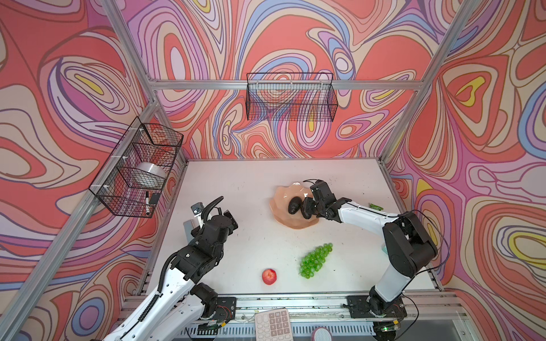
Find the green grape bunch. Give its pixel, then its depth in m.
(310, 264), 0.813 m
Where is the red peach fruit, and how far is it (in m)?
(269, 276), 0.782 m
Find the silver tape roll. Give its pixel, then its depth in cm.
(149, 167), 75.5 cm
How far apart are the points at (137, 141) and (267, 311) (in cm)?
80.1
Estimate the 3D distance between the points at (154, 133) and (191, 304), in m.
0.755
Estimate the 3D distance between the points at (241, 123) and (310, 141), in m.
0.402
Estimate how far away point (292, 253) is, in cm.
87.8
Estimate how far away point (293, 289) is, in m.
0.801
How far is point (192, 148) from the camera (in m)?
1.204
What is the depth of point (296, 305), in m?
0.765
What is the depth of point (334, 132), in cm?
115.7
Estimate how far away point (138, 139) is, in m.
0.810
